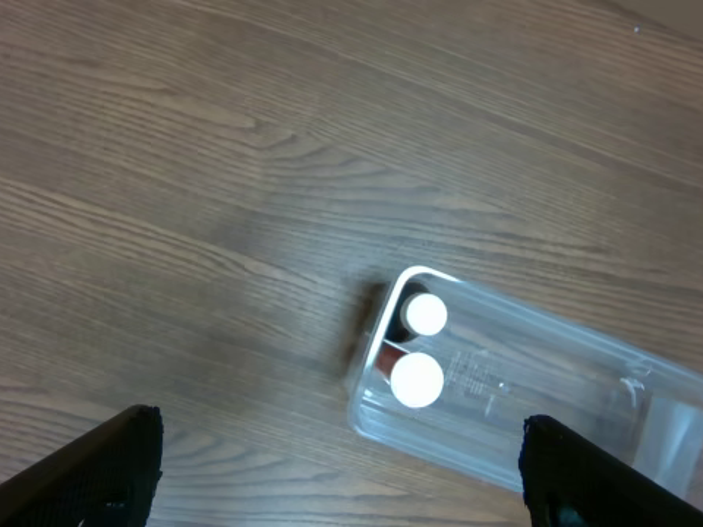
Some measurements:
- Is point <176, 398> more remote from the camera than point <634, 466>?
- No
- What's the distance to point <429, 239> from the camera position? Give it in centimeters.
- 45.6 centimeters
- Farther one, point <204, 385> or point <588, 248>?
- Point <588, 248>
